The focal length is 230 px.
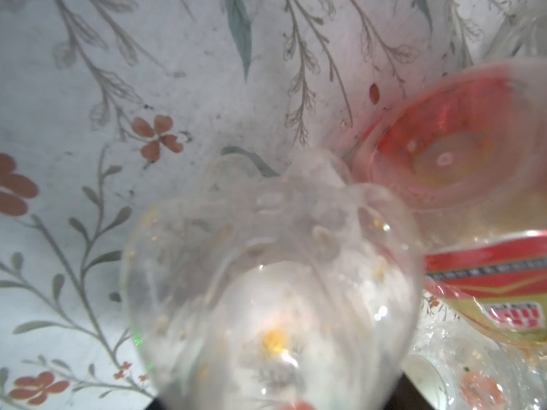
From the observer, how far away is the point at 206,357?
78 millimetres

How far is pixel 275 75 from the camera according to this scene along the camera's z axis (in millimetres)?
89

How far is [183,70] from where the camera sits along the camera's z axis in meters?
0.080

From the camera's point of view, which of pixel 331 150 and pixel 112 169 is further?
pixel 331 150

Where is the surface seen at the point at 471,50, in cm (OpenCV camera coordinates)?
(10.3, -7.5, 11.3)

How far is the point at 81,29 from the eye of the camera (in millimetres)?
70

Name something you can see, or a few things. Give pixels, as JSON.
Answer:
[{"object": "orange-capped bottle", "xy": [271, 284]}]

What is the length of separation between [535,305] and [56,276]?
16.8 centimetres

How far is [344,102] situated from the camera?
0.331 ft

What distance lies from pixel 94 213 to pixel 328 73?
0.102 meters

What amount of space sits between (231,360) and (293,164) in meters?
0.074

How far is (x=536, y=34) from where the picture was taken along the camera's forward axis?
12.3cm

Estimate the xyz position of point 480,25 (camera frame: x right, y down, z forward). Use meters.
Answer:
(0.105, -0.085, 0.110)

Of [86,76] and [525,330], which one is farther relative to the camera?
[525,330]

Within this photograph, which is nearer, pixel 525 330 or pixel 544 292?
pixel 544 292

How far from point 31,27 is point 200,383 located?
0.341ft

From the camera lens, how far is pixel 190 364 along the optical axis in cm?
8.2

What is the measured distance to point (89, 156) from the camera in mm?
80
